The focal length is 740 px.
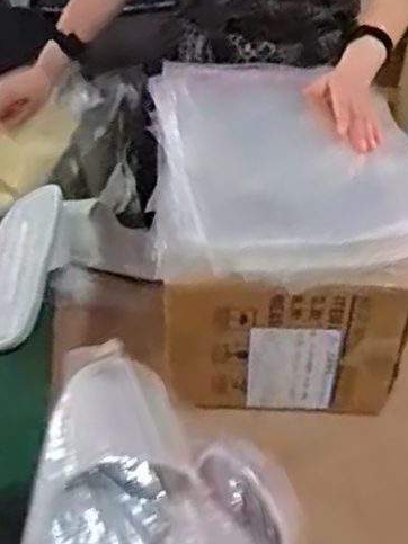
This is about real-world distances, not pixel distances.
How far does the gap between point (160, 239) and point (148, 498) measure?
320 mm

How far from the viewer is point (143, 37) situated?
3.995 feet

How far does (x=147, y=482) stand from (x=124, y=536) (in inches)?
1.62

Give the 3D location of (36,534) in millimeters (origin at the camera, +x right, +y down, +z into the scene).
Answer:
(-116, 183, 539)

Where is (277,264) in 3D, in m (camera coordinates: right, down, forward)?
(0.079, -0.009, 0.786)

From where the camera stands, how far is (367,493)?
1.101 metres

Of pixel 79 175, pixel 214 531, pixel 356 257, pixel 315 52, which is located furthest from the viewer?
pixel 79 175

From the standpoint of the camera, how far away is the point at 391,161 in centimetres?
88.8

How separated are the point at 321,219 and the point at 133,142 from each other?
0.653 meters

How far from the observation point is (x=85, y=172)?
4.371 feet

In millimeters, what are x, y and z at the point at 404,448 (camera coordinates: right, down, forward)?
(301, 265, 1108)

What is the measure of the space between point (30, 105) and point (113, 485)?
877 millimetres

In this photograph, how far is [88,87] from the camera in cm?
127.4

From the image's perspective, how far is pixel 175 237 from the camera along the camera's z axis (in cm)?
78.6

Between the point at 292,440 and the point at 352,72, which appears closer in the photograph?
the point at 352,72

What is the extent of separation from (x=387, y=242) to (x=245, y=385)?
258 mm

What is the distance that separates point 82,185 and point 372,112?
577 mm

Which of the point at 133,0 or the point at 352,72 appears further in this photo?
the point at 133,0

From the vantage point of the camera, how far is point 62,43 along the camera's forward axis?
1.239 meters

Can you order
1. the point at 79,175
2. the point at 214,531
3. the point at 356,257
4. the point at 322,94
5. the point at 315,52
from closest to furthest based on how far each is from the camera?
1. the point at 214,531
2. the point at 356,257
3. the point at 322,94
4. the point at 315,52
5. the point at 79,175

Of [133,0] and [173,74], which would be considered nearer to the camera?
[173,74]

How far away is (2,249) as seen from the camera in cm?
106.5

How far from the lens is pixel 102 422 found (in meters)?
0.587
